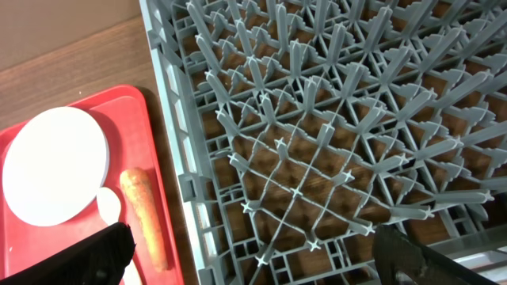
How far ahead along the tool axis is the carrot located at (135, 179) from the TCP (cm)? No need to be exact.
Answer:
Around 22 cm.
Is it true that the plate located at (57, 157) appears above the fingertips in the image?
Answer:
Yes.
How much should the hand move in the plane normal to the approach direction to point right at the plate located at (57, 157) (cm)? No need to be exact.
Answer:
Left: 32 cm, down: 12 cm.
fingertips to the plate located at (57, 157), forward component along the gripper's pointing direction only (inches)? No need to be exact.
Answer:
Around 11 in.
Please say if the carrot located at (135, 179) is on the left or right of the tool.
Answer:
Left.
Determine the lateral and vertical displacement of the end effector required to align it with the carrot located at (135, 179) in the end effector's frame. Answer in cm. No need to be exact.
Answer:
Left: 16 cm, down: 12 cm.
